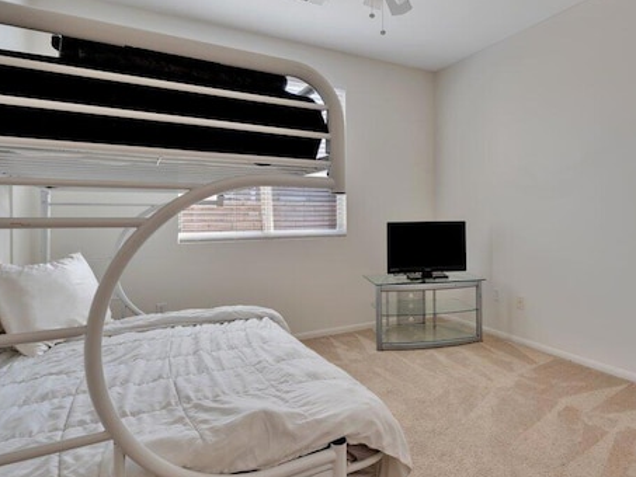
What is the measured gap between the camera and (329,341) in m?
3.55

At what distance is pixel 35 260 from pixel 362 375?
229cm

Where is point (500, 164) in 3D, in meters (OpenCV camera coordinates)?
(1.63, -0.66, 3.38)

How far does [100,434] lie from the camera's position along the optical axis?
3.18 feet

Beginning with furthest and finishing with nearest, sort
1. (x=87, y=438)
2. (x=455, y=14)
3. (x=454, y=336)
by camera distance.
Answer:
(x=454, y=336) > (x=455, y=14) > (x=87, y=438)

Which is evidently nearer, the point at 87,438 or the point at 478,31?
the point at 87,438

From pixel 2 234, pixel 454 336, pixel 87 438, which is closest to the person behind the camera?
pixel 87 438

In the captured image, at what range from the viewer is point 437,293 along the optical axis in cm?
389

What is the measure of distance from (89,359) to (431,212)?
3.76m

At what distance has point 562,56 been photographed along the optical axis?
9.14 ft

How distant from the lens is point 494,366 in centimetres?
279

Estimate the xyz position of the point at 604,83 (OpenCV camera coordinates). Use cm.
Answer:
(198, -107, 251)

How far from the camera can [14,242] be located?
8.41 ft

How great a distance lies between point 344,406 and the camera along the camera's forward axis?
1.28 metres

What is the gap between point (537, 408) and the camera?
7.12 ft

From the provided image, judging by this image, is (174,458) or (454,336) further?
(454,336)

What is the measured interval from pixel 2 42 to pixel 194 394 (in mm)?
2162

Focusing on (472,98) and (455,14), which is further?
(472,98)

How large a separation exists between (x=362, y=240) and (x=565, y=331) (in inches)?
73.6

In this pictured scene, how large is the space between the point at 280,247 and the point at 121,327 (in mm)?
1558

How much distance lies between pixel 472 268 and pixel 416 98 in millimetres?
1848

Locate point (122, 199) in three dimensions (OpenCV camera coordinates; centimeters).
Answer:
(-141, -30, 317)

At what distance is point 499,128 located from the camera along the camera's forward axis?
338 centimetres
